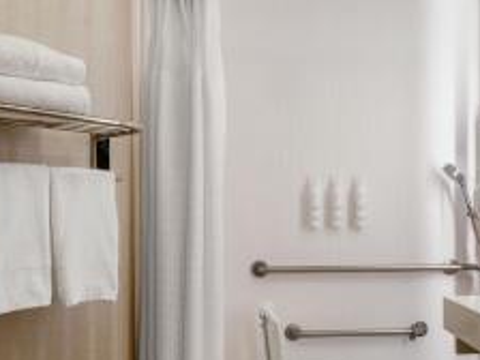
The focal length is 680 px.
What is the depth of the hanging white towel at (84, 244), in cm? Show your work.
Edges: (82, 167), (87, 302)
True size ≈ 33.0 cm
Apparent size = √((87 − 82)² + (302 − 167)²) = 135 px
Distance from the camera = focal length × true size ÷ apparent size = 680 × 33.0 ÷ 135 = 166.2 cm
